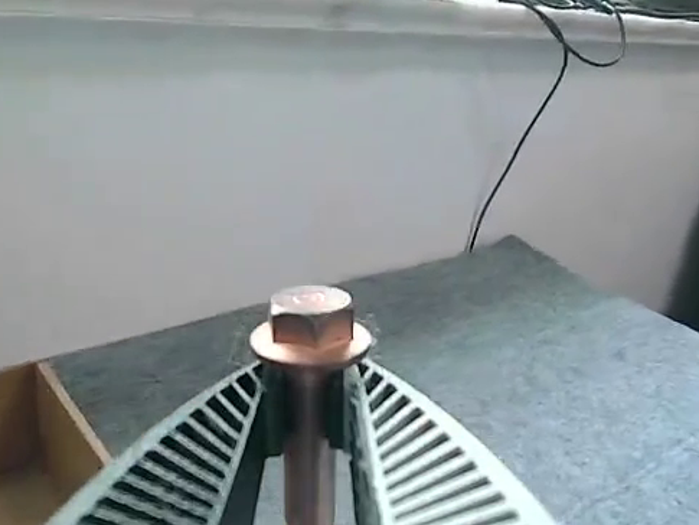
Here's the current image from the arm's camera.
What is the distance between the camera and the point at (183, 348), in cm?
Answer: 49 centimetres
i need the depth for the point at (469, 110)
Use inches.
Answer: 26 inches
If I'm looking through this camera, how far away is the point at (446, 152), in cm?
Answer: 68 centimetres
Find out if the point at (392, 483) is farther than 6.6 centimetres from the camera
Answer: yes
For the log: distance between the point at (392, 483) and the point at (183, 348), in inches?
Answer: 16 inches
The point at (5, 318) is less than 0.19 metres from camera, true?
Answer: no
